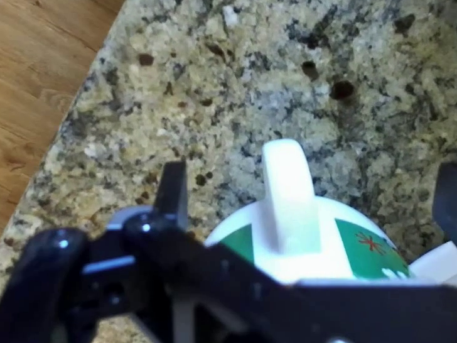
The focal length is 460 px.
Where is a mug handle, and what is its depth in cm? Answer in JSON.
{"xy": [290, 205], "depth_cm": 18.0}
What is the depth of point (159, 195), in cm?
13.2
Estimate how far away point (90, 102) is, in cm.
24.5
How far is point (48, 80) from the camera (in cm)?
114.3
